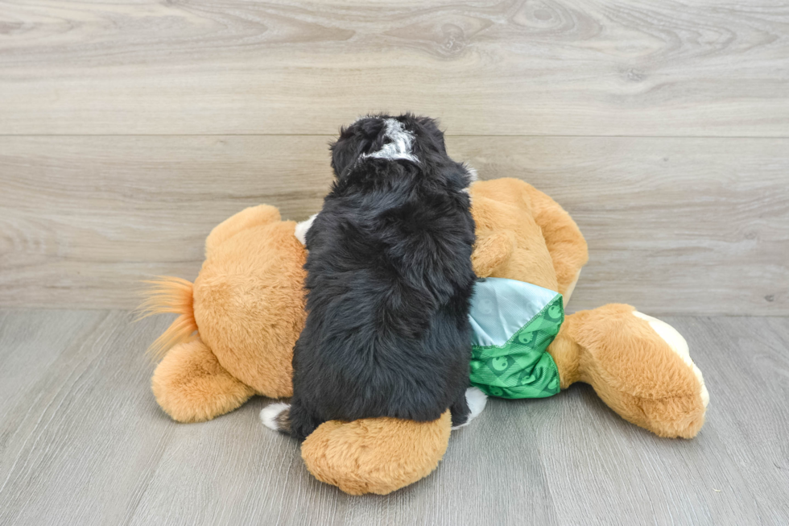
Q1. Can I get the width of the black puppy? Tell me briefly.
A1. Around 14.5cm across.

